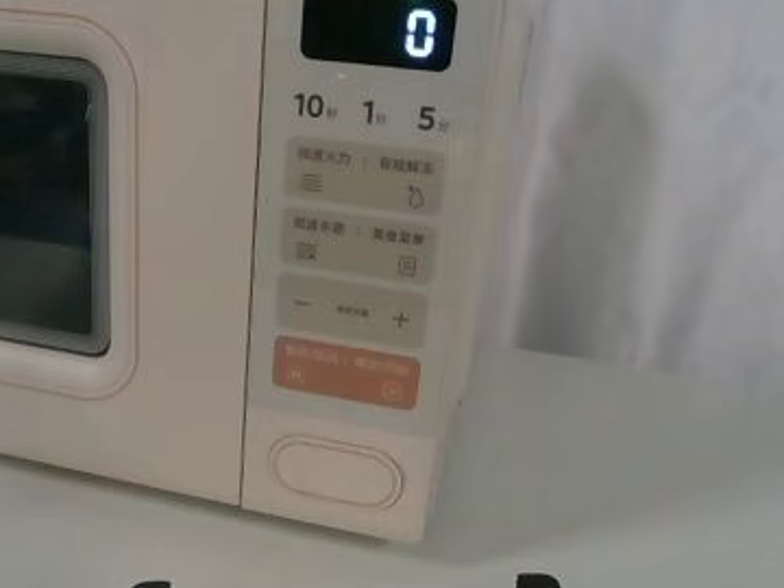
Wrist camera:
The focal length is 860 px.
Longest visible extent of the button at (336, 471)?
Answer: Somewhere around 56 mm.
